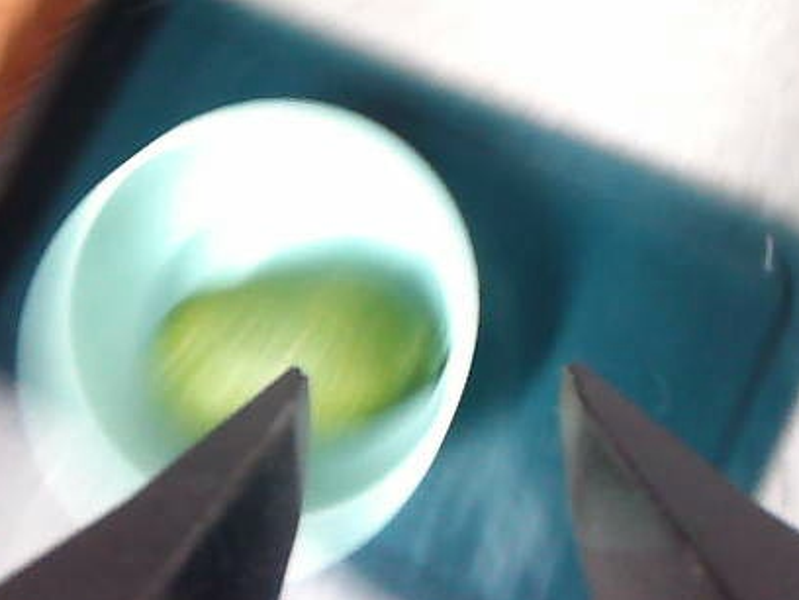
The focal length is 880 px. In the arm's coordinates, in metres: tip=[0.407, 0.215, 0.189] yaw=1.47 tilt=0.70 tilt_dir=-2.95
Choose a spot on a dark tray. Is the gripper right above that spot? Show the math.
Dark tray: at (617, 269)
Spot straight below the gripper: (548, 427)
Error right in the picture: about 0.022 m
Error up in the picture: about 0.046 m
Picture right, in the arm's axes = (cos(yaw), sin(yaw)) = (cos(1.47), sin(1.47)) = (0.101, 0.995)
Picture up, in the arm's axes = (-sin(yaw), cos(yaw)) = (-0.995, 0.101)
Move = error right * picture right + error up * picture up = 0.022 * (0.101, 0.995) + 0.046 * (-0.995, 0.101) = (-0.044, 0.027) m
Goal = tip + move = (0.407, 0.215) + (-0.044, 0.027) = (0.363, 0.242) m
Distance to move = sqrt((-0.044)^2 + 0.027^2) = 0.052 m
Lined up (within 0.02 m)? 0.052 >= 0.02, so no
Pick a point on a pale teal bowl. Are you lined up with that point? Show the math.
Pale teal bowl: at (255, 185)
Spot straight below the gripper: (548, 427)
Error right in the picture: about -0.086 m
Error up in the picture: about 0.071 m
Picture right, in the arm's axes = (cos(yaw), sin(yaw)) = (cos(1.47), sin(1.47)) = (0.101, 0.995)
Picture up, in the arm's axes = (-sin(yaw), cos(yaw)) = (-0.995, 0.101)
Move = error right * picture right + error up * picture up = -0.086 * (0.101, 0.995) + 0.071 * (-0.995, 0.101) = (-0.079, -0.078) m
Goal = tip + move = (0.407, 0.215) + (-0.079, -0.078) = (0.328, 0.137) m
Distance to move = sqrt((-0.079)^2 + (-0.078)^2) = 0.111 m
Lined up (within 0.02 m)? 0.111 >= 0.02, so no
